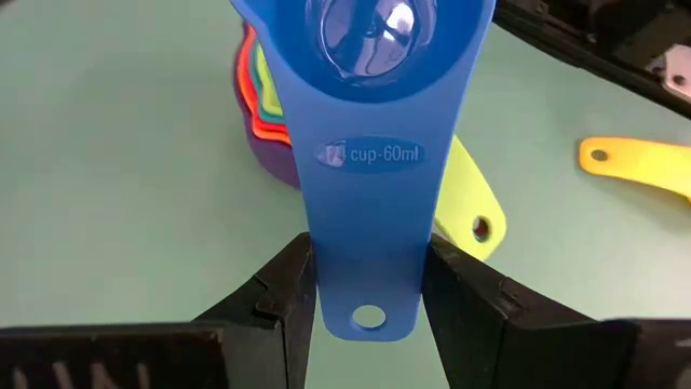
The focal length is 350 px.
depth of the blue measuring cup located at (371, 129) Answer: 7.2 cm
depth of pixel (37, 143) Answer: 17.9 cm
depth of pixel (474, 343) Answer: 7.0 cm
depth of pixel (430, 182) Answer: 8.0 cm
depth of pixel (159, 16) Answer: 22.0 cm
